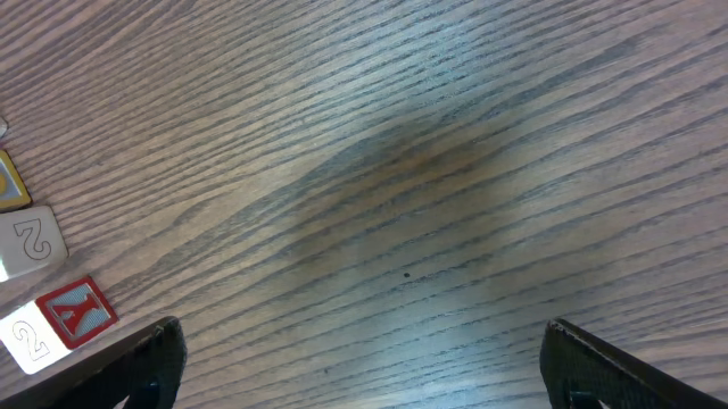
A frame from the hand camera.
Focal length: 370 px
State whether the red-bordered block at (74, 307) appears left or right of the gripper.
left
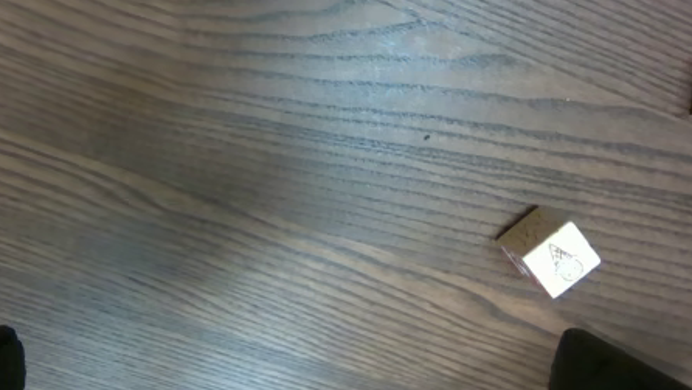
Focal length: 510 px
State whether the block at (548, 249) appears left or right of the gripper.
right
